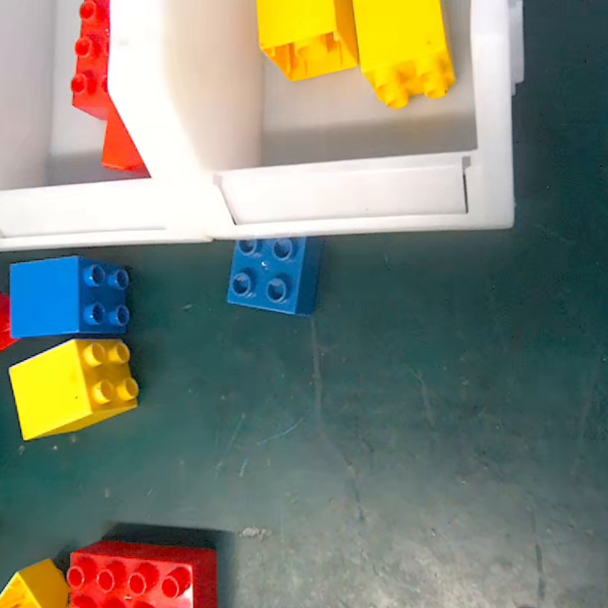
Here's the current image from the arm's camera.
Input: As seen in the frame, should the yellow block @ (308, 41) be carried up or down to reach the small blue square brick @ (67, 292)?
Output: down
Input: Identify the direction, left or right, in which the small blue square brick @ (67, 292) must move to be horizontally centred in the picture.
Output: right
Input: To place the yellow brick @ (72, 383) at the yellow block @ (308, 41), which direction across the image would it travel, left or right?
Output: right
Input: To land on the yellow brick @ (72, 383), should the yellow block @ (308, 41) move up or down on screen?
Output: down
